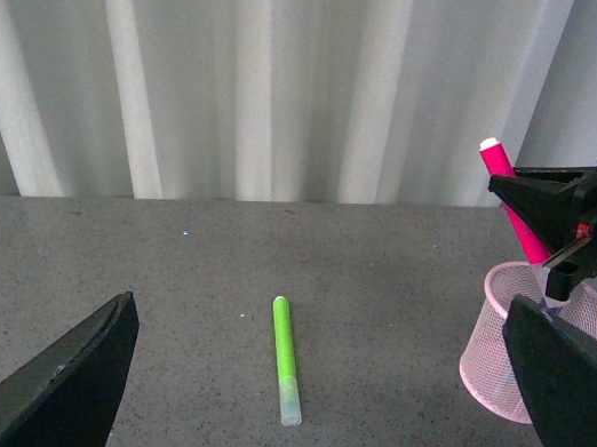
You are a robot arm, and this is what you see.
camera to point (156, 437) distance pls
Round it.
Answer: 13 inches.
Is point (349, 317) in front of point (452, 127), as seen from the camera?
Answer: Yep.
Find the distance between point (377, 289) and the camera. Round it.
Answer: 20 inches.
